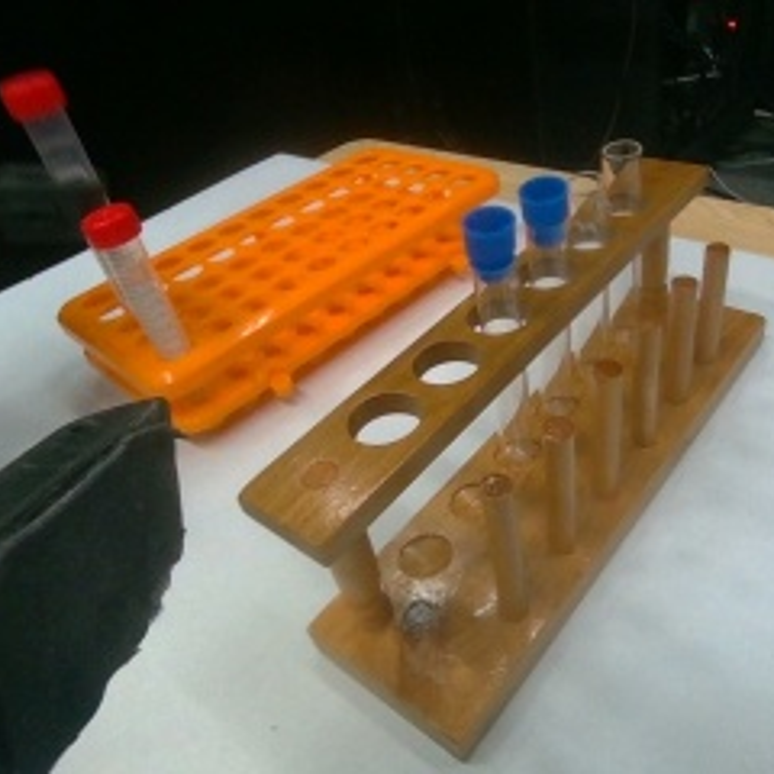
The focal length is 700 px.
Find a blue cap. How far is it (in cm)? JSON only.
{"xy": [488, 224], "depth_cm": 21.5}
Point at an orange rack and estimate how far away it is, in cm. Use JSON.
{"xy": [288, 275], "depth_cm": 36.9}
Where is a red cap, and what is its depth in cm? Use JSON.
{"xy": [33, 95], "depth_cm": 25.7}
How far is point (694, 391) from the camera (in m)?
0.30
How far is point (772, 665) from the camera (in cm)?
21.8
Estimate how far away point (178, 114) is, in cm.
115.9
